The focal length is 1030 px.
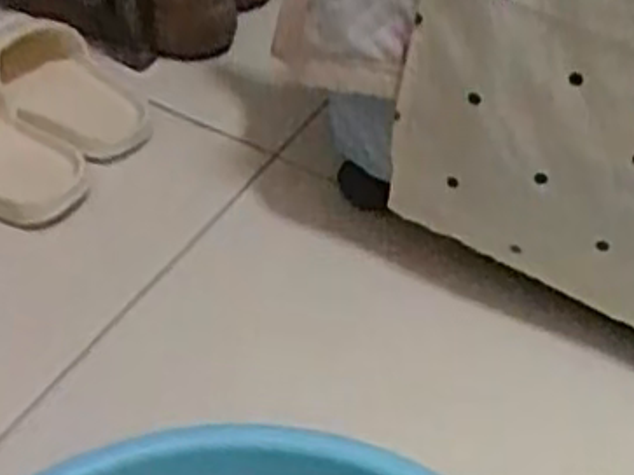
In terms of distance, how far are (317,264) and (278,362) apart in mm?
112

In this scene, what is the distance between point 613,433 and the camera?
30.55 inches

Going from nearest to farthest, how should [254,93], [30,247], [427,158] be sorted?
1. [427,158]
2. [30,247]
3. [254,93]

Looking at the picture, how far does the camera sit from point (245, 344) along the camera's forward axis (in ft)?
3.05

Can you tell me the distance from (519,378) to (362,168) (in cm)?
20.7

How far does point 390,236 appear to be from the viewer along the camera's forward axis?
0.81 metres

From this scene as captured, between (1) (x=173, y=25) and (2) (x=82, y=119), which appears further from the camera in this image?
(1) (x=173, y=25)

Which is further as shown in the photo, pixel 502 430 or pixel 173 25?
pixel 173 25

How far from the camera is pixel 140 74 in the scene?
996 millimetres

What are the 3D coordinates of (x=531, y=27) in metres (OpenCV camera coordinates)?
(0.135, -0.132, 0.649)

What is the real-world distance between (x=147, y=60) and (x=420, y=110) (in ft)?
1.25

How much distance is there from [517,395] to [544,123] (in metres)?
0.25

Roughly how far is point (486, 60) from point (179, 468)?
1.064ft

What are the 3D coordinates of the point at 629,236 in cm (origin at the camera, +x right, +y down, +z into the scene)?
(21.1, -0.1, 69.5)

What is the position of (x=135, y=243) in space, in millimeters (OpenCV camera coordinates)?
(-155, 5, 879)

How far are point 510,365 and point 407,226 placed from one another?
0.14 metres

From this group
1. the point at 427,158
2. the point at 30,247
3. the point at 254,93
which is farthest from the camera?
the point at 254,93

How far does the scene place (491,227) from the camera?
0.75 meters

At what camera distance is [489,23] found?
26.43 inches

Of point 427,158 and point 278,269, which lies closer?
point 427,158

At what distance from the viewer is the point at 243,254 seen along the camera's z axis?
89.7 cm

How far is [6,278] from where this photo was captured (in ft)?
2.79

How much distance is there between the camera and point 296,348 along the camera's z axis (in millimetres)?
918
